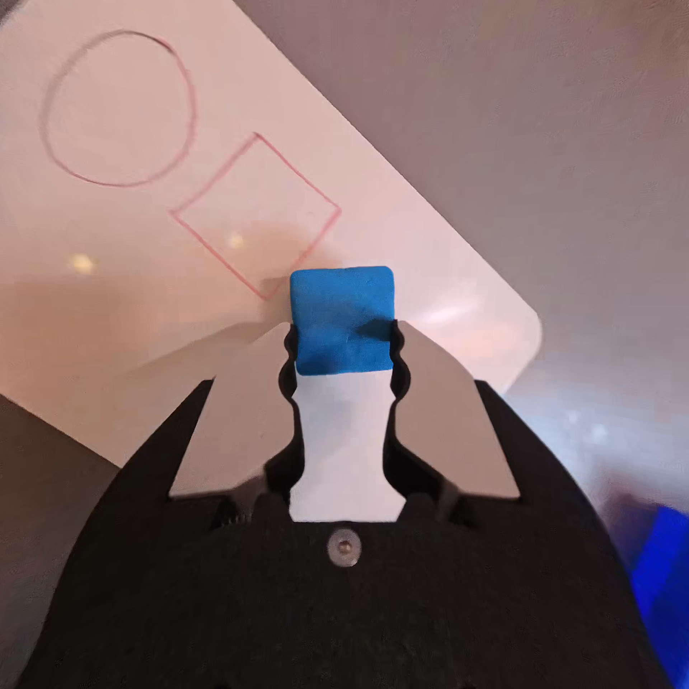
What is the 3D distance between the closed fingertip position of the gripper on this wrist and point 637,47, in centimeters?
26.9

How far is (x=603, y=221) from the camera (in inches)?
7.68

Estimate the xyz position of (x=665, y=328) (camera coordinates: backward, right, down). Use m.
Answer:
(-0.211, 0.234, -0.012)

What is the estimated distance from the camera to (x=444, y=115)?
172 millimetres

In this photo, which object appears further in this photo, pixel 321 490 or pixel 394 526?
pixel 321 490

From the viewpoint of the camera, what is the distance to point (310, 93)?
0.158 meters

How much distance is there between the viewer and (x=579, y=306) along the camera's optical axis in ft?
0.649

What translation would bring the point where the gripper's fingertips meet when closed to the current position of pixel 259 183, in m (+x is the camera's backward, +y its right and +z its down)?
(-0.014, -0.046, -0.080)

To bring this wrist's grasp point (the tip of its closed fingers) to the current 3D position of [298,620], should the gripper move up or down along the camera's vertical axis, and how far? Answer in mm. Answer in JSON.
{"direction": "down", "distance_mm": 48}

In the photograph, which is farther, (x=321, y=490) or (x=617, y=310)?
(x=617, y=310)

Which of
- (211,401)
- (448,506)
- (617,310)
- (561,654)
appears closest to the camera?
(561,654)

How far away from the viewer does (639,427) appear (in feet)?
0.705

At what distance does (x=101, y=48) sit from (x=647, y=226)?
13.39 inches

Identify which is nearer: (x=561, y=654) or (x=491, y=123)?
(x=561, y=654)

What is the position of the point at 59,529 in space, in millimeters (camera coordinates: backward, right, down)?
(-158, -156, 101)

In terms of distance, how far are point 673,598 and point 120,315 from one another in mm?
384

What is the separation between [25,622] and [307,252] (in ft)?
0.847

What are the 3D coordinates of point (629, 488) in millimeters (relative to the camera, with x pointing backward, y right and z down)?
(-219, 216, 109)

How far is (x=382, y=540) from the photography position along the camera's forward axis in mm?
50

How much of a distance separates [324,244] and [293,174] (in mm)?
41

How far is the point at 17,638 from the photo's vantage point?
0.160m

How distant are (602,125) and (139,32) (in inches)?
10.78

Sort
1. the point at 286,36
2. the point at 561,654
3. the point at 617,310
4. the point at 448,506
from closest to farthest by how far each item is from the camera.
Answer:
the point at 561,654 < the point at 448,506 < the point at 286,36 < the point at 617,310

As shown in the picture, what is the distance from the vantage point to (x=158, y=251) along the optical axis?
6.03 inches

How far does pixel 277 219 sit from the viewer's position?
16.1cm

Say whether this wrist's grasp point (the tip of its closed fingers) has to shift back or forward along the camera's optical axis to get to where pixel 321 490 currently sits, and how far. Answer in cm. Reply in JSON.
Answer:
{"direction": "forward", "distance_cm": 3.5}

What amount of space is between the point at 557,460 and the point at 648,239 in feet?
0.767
